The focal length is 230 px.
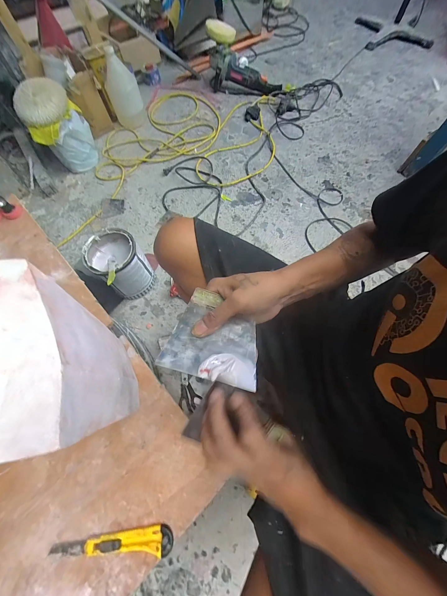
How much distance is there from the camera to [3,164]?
0.91m

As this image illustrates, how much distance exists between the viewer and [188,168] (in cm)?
104.9

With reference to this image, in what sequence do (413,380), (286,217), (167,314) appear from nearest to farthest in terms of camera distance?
(413,380), (167,314), (286,217)

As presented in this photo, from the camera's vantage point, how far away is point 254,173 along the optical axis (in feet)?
3.36

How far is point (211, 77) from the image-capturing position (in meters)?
1.19

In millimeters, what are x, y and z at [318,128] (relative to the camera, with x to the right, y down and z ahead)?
(470, -840, 1124)

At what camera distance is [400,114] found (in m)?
1.18

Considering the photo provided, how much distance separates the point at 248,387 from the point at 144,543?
36.7 centimetres

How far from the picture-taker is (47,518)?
1.297 feet

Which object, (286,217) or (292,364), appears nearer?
(292,364)

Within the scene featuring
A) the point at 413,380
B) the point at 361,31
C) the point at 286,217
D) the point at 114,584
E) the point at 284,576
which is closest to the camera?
the point at 413,380

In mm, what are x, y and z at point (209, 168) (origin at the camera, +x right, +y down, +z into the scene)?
(-66, -603, 1052)

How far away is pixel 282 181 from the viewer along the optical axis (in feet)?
3.32

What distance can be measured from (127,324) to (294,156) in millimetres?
1054

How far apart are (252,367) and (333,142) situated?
50.76 inches

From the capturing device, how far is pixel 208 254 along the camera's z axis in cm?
37.7

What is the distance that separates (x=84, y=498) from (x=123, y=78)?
1502 mm

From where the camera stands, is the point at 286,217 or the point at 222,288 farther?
the point at 286,217

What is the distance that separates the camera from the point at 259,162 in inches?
41.54

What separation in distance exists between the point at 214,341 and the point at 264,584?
0.33 metres

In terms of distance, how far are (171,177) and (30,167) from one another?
0.68 meters

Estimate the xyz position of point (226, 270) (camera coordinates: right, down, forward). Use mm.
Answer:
(5, -47, 385)

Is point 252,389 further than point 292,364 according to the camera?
No
